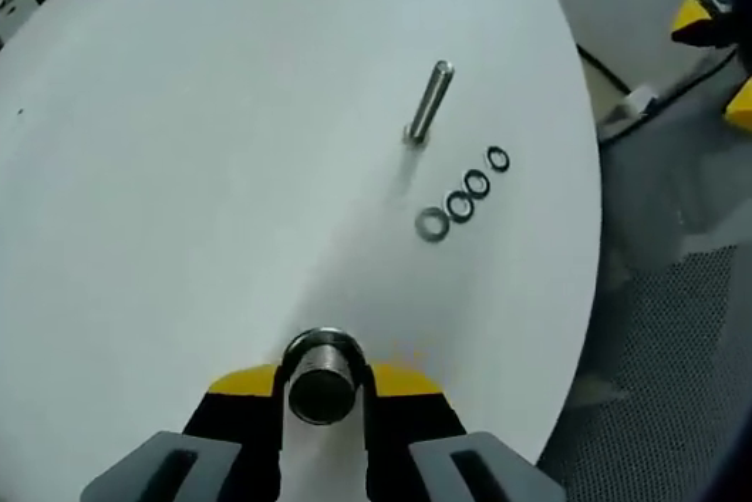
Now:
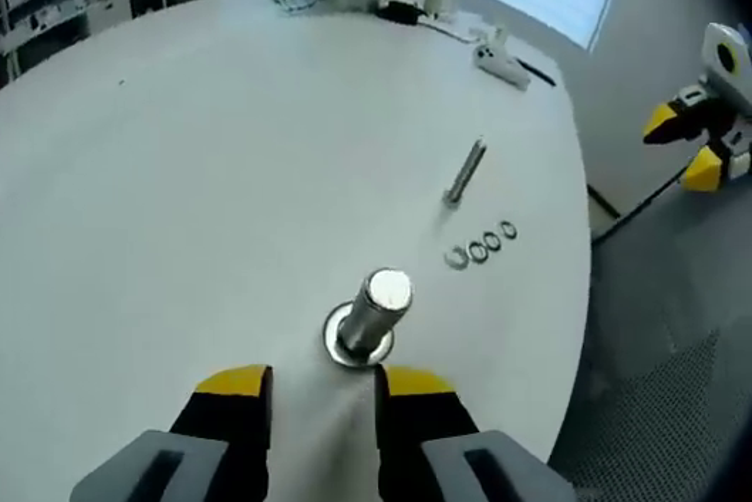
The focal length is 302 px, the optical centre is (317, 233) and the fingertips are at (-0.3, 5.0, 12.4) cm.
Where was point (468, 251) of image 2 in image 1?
[447, 209]
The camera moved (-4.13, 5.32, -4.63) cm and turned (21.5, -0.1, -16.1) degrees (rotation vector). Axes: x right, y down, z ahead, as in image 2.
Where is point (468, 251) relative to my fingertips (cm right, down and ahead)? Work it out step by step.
Same point in image 1: (447, 209)
Lens distortion: small
Corrected for the turn = (447, 209) rotated by (-21.5, 0.1, 16.1) degrees = (441, 364)
Shift in y = 364 - 251 = 113 px
Pixels from centre = 364 - 233 = 131 px
Depth = (focal length · move down - pixels from centre · move ahead) / shift = (302 · 5.32 - 131 · (-4.63)) / 113 = (1606.64 - (-606.53)) / 113 = 2213.17 / 113 = 19.6 cm
Right of the camera ≈ 10.7 cm
Down from the camera ≈ 1.3 cm
From the fingertips = (right, down, depth) - fingertips = (10.7, 1.3, 19.6) - (-0.3, 5.0, 12.4) = (11.0, -3.7, 7.2) cm
Would closing now pinch that exact spot? no
